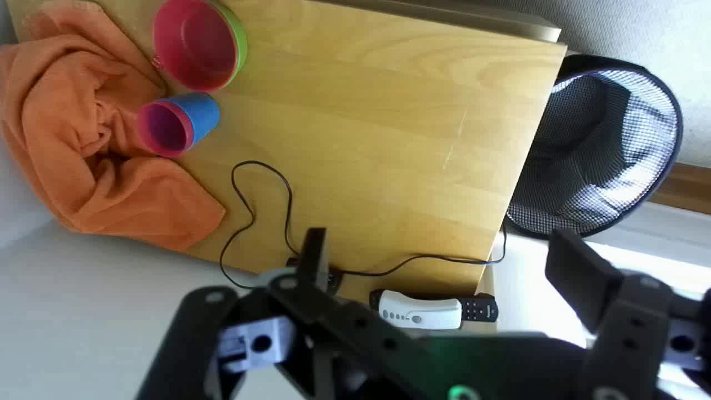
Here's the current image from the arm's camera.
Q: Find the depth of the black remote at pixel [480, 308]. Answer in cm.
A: I'd estimate 65.1 centimeters.
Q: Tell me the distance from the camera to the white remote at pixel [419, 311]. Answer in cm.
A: That's 64.1 centimeters.
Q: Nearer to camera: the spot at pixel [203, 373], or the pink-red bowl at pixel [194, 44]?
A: It's the spot at pixel [203, 373].
